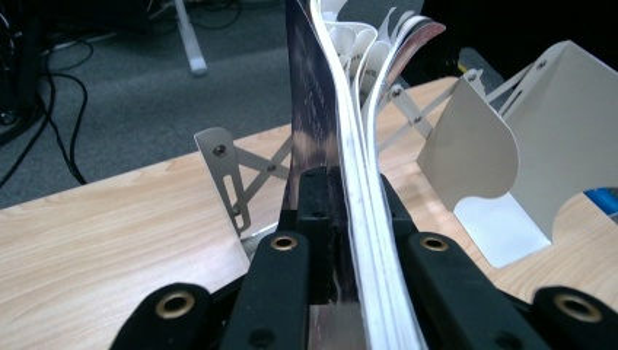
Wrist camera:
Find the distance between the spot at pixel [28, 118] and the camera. 1.199 m
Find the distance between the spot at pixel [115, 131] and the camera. 1.214 m
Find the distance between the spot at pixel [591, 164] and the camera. 0.297 m
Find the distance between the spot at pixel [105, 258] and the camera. 0.323 m
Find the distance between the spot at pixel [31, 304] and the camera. 0.296 m
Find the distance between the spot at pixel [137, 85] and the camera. 1.365 m
